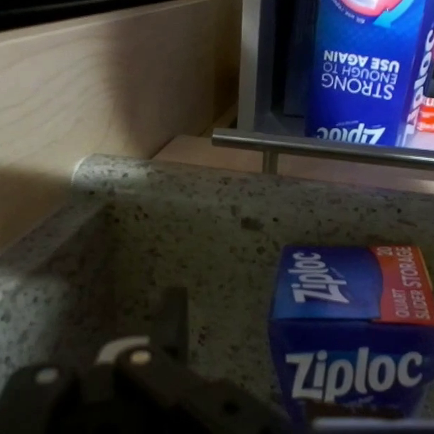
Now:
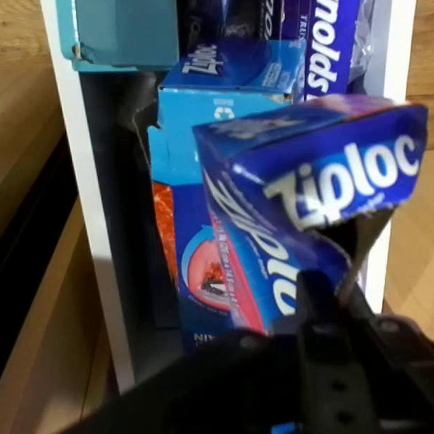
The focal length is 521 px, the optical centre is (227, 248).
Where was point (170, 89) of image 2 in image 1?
out of view
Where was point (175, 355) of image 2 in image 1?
[297, 134]
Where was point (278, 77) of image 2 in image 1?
out of view
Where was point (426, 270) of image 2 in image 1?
out of view
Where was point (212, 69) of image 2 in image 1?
out of view
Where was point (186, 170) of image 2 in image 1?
out of view
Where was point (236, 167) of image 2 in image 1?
moved
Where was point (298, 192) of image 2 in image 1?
moved
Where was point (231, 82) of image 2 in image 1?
out of view
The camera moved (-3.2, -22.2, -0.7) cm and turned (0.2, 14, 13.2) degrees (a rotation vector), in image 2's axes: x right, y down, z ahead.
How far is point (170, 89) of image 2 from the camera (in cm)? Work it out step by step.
Same point in image 1: out of view, so can't triangulate
Estimated depth ≈ 30.4 cm
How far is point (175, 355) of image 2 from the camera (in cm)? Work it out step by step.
Same point in image 1: (297, 134)
Lens distortion: small
Without the rotation = (297, 134) rotated by (-0.2, -14, -13.2) degrees = (142, 137)
Disparity in y = 137 - 355 = -218 px
Pixels from centre = 137 - 248 = -111 px
Depth = (focal length × move down - pixels from centre × move ahead) / disparity = (521 × (-22.2) - (-111) × (-0.7)) / (-218) = (-11566.2 - 77.7) / (-218) = -11643.9 / (-218) = 53.4 cm
